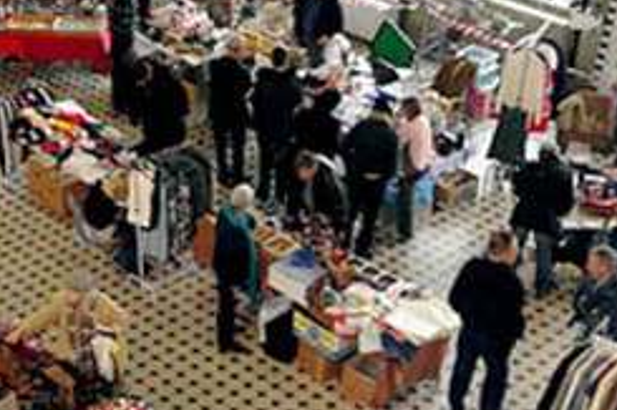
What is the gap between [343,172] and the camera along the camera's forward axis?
11262mm

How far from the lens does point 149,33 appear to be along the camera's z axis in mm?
14139

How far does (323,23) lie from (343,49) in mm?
742

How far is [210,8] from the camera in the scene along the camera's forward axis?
618 inches

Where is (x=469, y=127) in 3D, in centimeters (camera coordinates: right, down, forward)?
(173, -84, 1354)

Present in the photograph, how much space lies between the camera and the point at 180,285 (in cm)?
1116

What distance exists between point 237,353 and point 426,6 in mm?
6758

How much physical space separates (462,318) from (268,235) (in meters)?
2.08

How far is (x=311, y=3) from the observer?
1403cm

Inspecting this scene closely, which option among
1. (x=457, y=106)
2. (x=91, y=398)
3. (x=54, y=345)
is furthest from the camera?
(x=457, y=106)

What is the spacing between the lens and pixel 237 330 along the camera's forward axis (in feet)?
34.9

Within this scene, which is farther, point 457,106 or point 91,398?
point 457,106

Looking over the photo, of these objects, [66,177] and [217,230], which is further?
[66,177]

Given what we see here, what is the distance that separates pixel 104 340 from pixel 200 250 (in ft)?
9.55

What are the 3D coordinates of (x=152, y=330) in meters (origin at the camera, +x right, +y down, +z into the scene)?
(-1.38, 1.11, 10.54)

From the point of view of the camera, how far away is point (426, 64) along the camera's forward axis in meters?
15.8

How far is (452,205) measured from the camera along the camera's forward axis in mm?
12741

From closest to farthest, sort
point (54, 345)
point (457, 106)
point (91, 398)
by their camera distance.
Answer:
point (91, 398) < point (54, 345) < point (457, 106)

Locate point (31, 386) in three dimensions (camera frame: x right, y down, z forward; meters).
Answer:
(-1.99, 1.30, 8.46)

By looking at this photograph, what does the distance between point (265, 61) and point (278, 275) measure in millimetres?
4283

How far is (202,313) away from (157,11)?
5.47m

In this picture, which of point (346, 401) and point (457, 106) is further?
point (457, 106)

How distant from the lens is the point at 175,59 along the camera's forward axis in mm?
13634
